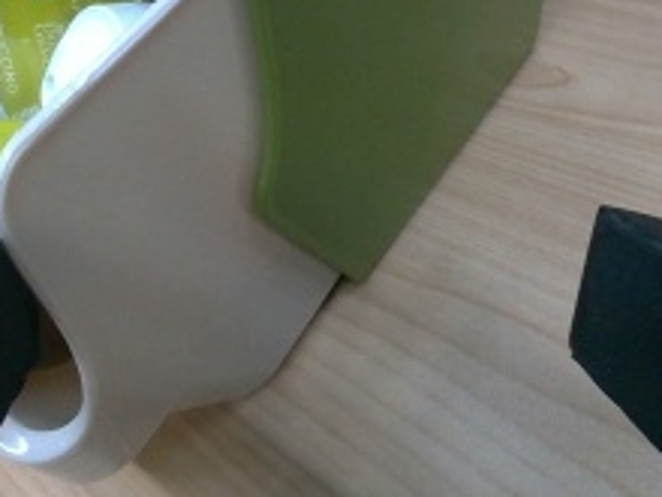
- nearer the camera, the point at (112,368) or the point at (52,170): the point at (52,170)
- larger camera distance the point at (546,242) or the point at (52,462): the point at (546,242)
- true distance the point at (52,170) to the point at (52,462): 5.6 centimeters
